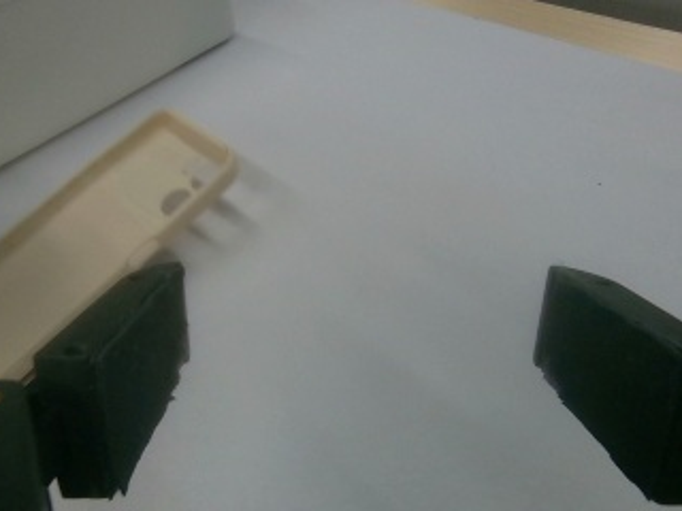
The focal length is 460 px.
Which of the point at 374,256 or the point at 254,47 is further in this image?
the point at 254,47

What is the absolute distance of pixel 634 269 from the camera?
0.23 metres

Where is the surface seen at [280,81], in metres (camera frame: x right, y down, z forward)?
(-0.046, -0.132, 0.350)

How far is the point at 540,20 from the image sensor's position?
0.42m

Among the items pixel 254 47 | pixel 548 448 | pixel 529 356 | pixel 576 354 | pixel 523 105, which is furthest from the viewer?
pixel 254 47

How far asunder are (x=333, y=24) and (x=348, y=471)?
0.36 meters

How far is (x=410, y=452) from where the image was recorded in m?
0.18

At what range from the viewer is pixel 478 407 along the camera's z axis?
0.19 metres

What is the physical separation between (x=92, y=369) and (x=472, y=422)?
16.1cm

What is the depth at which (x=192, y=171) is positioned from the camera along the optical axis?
28.3 cm

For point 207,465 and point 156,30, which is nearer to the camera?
point 207,465

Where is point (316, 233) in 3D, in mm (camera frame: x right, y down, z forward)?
(-14, -12, 255)

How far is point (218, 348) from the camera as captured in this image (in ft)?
0.70

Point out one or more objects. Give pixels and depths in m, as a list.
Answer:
- white bin (39,75): 0.294 m
- case (99,231): 0.263 m

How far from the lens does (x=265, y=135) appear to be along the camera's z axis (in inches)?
12.25

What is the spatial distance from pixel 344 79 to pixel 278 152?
0.09 m

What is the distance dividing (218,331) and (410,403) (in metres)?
0.10

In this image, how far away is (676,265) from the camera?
22.7 cm
